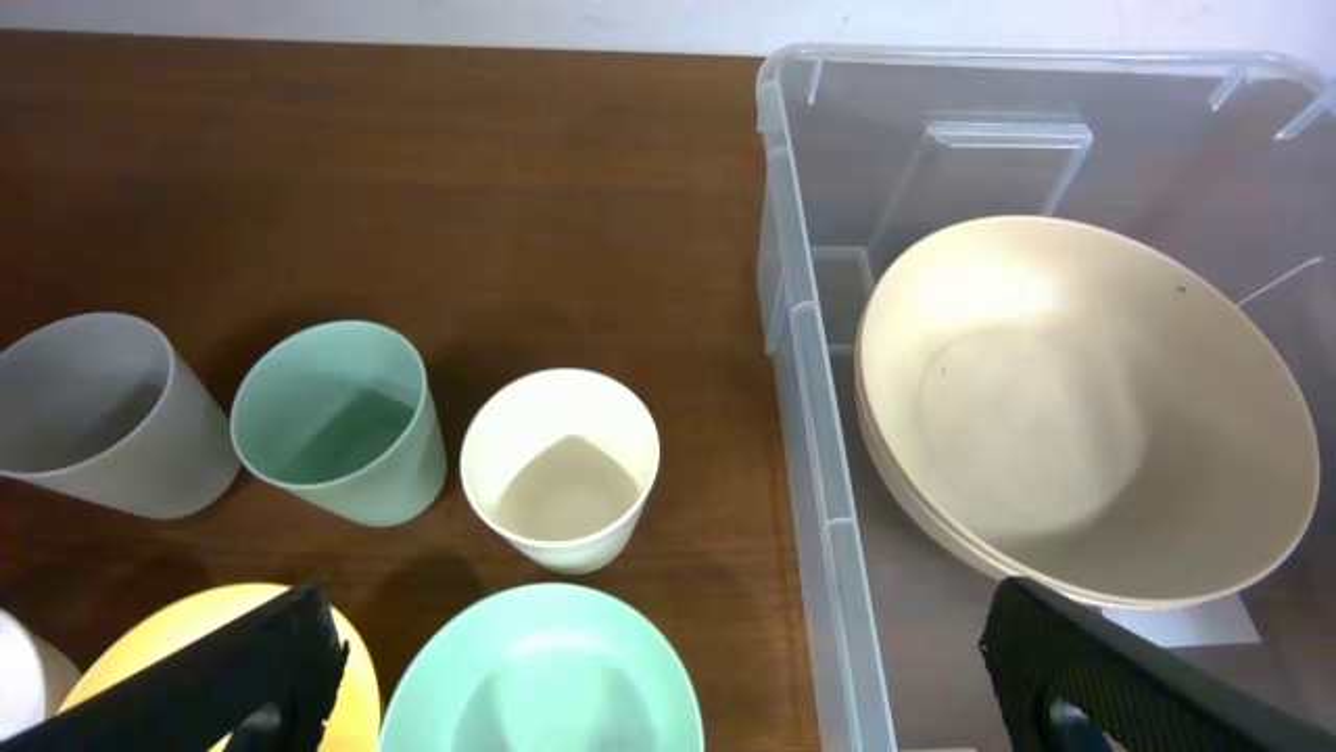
For this image, determine the depth of the yellow bowl located at (201, 613). Tell me briefly.
Depth: 27.0 cm.
The cup located at (337, 431) — how wide is it in reality? Tell me briefly.
Approximately 8.6 cm.
Which of the mint green bowl located at (550, 675) and the container located at (1165, 147) is at the greater distance from the camera? Tell me briefly.
The container, by depth.
please estimate depth for the cup located at (337, 431)
Tell me briefly.
Approximately 33.6 cm.
